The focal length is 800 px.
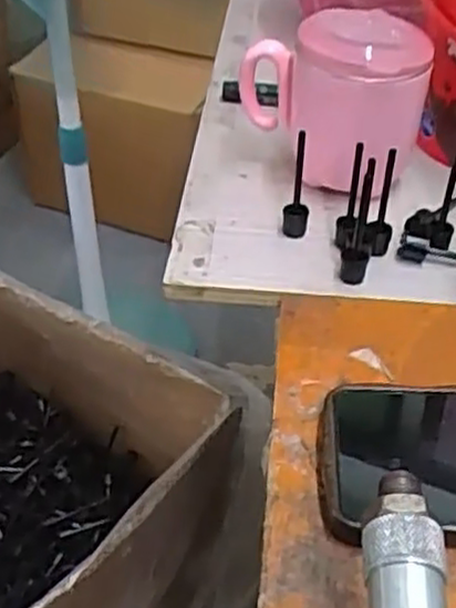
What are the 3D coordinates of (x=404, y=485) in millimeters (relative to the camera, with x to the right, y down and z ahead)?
(54, 55, 238)

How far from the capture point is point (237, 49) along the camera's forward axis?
68.3cm

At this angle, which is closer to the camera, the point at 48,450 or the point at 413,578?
the point at 413,578

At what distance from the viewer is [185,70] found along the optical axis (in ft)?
4.692

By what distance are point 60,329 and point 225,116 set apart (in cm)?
35.9

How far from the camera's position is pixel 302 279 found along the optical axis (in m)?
0.438

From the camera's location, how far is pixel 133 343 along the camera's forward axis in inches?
30.65

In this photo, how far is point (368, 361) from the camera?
38.0 cm

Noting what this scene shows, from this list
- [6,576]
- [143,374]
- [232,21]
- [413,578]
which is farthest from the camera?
[6,576]

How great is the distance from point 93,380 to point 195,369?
0.156 metres

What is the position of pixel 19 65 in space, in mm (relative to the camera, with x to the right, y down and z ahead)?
(-397, -453, 1594)

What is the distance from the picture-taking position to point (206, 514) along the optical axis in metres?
0.729

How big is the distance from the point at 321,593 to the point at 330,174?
26.6 cm

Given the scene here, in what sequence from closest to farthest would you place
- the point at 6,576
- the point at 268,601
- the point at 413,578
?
the point at 413,578 → the point at 268,601 → the point at 6,576

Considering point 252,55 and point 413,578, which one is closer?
point 413,578

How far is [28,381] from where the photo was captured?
102.7 centimetres

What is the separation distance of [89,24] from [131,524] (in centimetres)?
129.6

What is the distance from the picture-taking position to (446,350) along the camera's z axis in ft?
1.278

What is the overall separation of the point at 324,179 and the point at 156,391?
388mm

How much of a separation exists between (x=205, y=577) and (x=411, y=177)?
397 millimetres

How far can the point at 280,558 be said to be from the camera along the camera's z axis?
0.300m

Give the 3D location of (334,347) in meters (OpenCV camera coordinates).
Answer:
(0.052, 0.021, 0.389)
